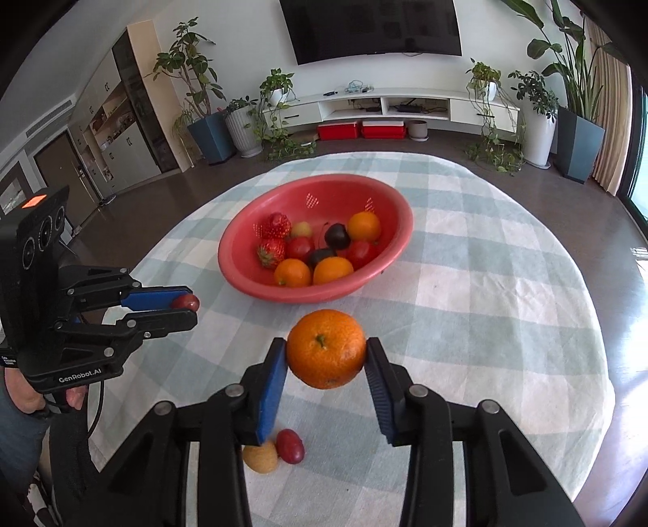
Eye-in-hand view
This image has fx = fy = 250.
the spot at [427, 127] distance from viewpoint: 67.3 in
bowl position in the image: [251, 288]
the small red fruit at [290, 446] distance from viewpoint: 5.7 in
deeper of the spot at [193, 361] and the tan round fruit at [261, 457]: the spot at [193, 361]
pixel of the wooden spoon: wooden spoon not visible
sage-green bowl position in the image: can't see any sage-green bowl
d(the spot at [484, 309], the spot at [269, 177]): 17.6 in
